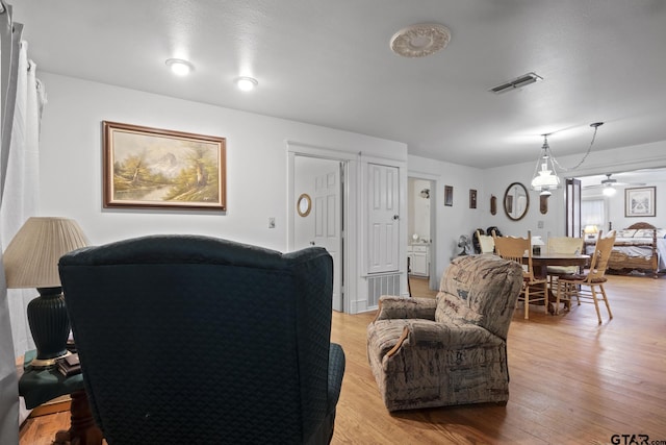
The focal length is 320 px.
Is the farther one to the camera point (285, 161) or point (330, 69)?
point (285, 161)

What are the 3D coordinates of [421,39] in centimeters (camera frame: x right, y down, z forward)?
(57, -116, 202)

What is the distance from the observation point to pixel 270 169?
11.4 ft

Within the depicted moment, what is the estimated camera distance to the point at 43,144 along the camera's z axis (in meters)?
2.45

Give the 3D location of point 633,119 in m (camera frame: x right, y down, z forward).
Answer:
(3.42, -1.17, 3.61)

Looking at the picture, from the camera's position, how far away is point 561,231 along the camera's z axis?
576cm

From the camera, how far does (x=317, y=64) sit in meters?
2.37

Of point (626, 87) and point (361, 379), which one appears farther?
point (626, 87)

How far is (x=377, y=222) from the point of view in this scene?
4422 mm

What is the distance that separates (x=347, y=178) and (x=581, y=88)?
8.16ft

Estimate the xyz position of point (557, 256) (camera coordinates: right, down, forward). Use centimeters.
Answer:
(281, 43, 398)

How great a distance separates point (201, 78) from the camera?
2.59 meters

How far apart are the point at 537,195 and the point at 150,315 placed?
6.85 meters

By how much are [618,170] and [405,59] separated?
490 cm

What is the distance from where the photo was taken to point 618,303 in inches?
181

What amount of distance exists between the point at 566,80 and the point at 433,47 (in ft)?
4.54

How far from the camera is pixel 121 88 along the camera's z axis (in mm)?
2744

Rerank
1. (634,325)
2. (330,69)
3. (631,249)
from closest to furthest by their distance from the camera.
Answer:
(330,69) → (634,325) → (631,249)

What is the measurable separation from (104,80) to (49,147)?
686 mm

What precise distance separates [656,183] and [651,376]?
9.58 m

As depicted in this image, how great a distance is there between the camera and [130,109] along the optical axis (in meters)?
2.78

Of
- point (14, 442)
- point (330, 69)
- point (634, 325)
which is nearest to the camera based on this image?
point (14, 442)
